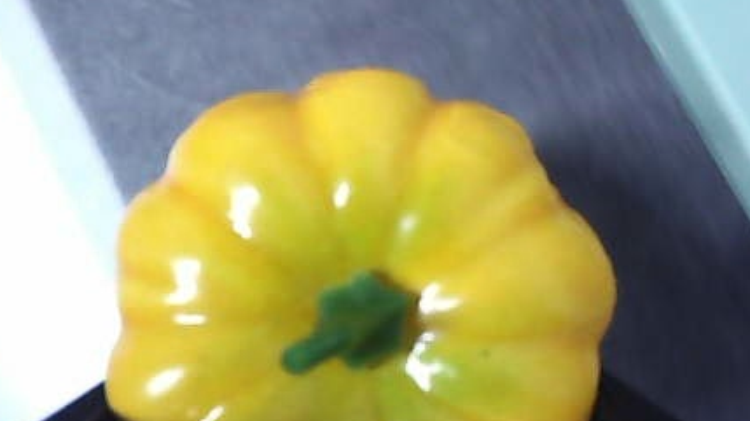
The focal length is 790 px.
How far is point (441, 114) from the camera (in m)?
0.112
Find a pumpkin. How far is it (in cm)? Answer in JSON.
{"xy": [359, 324], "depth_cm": 10.3}
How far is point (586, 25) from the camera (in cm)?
22.0
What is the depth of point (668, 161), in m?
0.215
